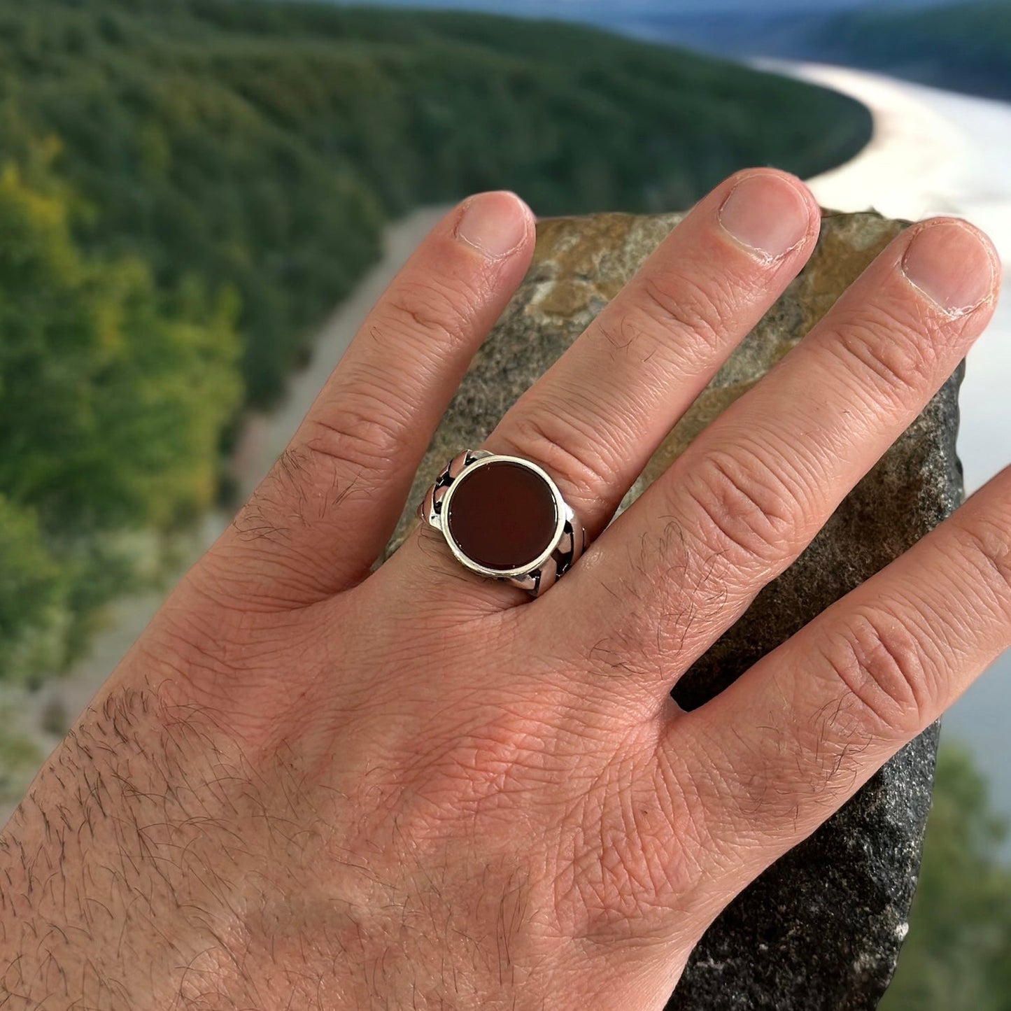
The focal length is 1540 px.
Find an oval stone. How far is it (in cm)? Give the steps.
Location: (502, 515)
Opposite edges: (453, 490), (552, 540)
Size in the image = sqrt((552 - 453)^2 + (540 - 490)^2) = 111 px
True size ≈ 1.7 cm
Depth = focal length * true size / size in the image = 1540 * 1.7 / 111 = 23.6 cm
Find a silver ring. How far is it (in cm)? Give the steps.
Location: (504, 520)
Opposite edges: (438, 477), (574, 562)
Size in the image = sqrt((574 - 438)^2 + (562 - 477)^2) = 160 px
True size ≈ 2.5 cm
Depth = focal length * true size / size in the image = 1540 * 2.5 / 160 = 24.1 cm
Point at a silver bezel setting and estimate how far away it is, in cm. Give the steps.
Location: (533, 562)
Opposite edges: (435, 515), (571, 519)
Size in the image = sqrt((571 - 435)^2 + (519 - 515)^2) = 136 px
True size ≈ 2.1 cm
Depth = focal length * true size / size in the image = 1540 * 2.1 / 136 = 23.8 cm
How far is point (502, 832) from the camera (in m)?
0.234
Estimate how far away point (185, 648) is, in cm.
26.3
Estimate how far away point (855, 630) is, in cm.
23.1
